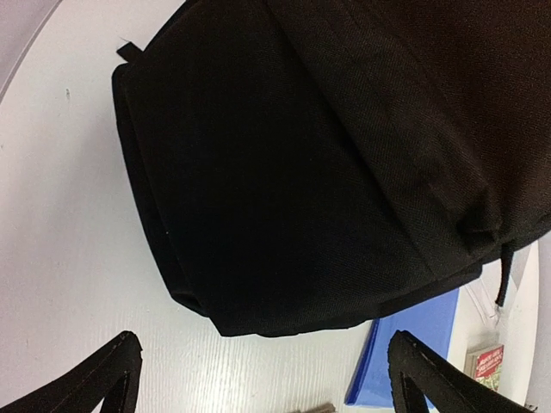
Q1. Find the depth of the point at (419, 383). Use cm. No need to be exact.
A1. 7 cm

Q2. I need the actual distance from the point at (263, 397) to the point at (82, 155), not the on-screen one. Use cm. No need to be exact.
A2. 32 cm

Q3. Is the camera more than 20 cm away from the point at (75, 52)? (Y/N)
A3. Y

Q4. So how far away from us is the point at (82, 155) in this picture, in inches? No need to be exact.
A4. 10 in

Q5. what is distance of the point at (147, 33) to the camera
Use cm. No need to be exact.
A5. 32 cm

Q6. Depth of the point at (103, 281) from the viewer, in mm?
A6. 244 mm

